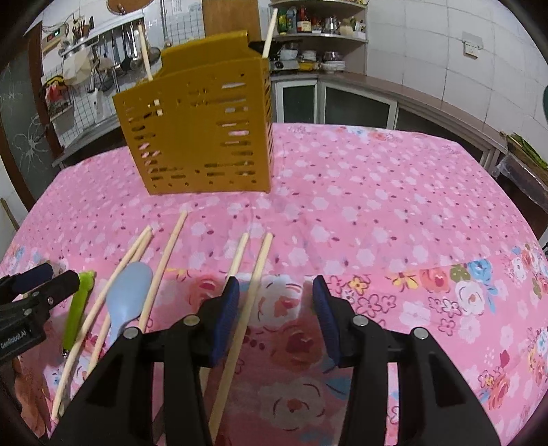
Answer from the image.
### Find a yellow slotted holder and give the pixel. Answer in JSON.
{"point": [198, 137]}

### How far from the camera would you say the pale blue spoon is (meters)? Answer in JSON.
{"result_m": 0.125}

